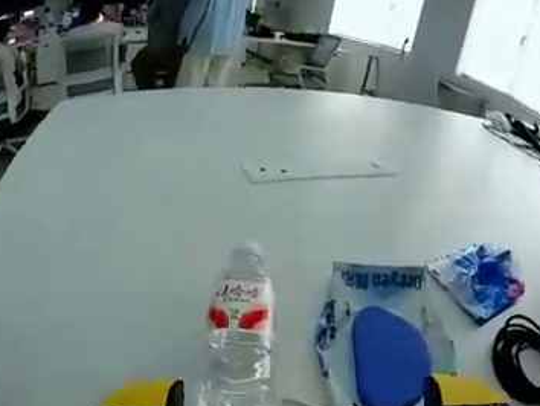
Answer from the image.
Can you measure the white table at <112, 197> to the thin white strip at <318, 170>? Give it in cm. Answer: approx. 33.4 cm
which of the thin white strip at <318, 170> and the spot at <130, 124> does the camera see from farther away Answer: the spot at <130, 124>
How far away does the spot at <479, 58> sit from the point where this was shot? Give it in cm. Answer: approx. 225.3 cm
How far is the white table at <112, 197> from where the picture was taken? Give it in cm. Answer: approx. 41.6 cm
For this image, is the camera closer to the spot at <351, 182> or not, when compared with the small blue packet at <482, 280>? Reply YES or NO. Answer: NO
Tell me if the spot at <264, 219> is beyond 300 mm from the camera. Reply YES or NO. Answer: YES
